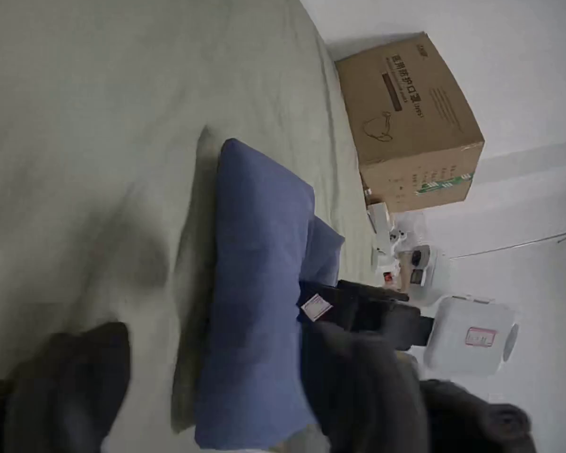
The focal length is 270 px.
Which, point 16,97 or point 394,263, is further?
point 394,263

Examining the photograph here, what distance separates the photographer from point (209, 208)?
164mm

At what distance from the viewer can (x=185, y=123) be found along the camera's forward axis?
153 mm

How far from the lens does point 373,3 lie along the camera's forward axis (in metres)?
0.825

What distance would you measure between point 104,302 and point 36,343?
0.035 metres

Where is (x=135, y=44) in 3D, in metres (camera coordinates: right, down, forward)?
(-0.082, -0.110, 0.118)

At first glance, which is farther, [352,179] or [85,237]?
[352,179]

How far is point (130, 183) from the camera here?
112 millimetres

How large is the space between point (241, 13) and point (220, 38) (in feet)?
0.354

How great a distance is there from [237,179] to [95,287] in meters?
0.094

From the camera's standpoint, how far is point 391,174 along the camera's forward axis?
98.7 centimetres

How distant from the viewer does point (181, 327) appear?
0.131 m

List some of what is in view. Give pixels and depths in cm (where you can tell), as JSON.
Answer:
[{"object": "shirt", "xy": [251, 292]}, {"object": "cardboard box", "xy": [405, 124], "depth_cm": 90.9}]

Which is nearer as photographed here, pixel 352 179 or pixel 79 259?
pixel 79 259

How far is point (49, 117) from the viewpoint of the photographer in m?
0.074

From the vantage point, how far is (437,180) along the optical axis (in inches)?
39.74

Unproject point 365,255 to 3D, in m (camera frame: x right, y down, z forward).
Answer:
(0.240, 0.084, 0.758)

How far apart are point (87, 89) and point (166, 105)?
5.3cm
